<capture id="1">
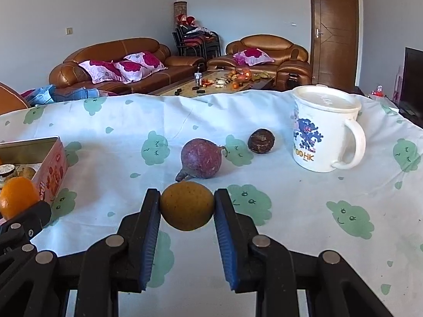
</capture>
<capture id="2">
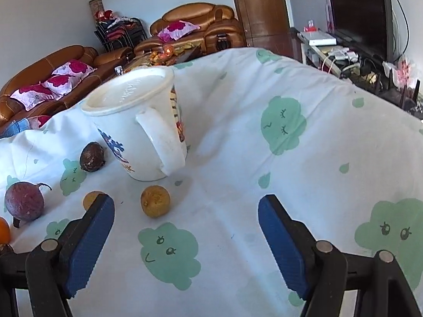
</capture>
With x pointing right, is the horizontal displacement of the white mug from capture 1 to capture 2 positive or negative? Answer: negative
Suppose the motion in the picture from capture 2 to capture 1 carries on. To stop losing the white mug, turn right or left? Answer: right
